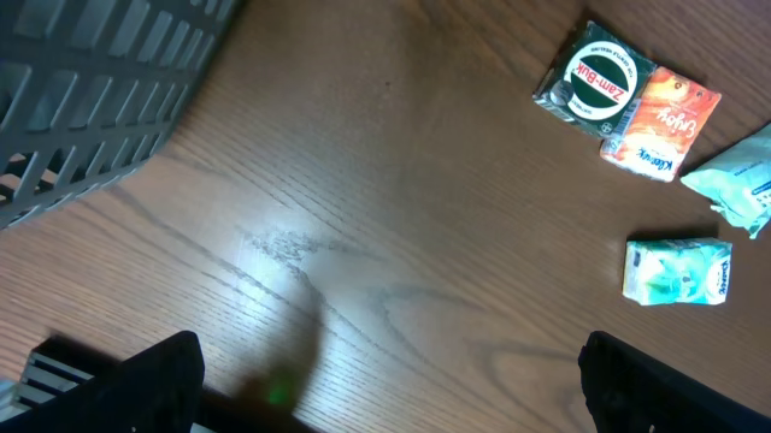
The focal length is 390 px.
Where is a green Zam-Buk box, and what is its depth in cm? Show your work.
Pixel: (590, 89)
Endpoints: (558, 58), (635, 109)
Size in the image = sqrt((635 - 558)**2 + (109 - 58)**2) = 92 px
True size ~ 7.0 cm
Depth = focal length * true size / size in the image = 390 * 7.0 / 92 = 29.7 cm
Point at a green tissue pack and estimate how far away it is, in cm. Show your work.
Pixel: (678, 270)
Endpoints: (677, 241), (677, 302)
Size in the image = 302 - 241 = 61 px
True size ~ 5.1 cm
Depth = focal length * true size / size in the image = 390 * 5.1 / 61 = 32.6 cm
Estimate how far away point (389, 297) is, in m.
0.347
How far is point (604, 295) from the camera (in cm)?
35.4
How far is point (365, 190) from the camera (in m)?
0.325
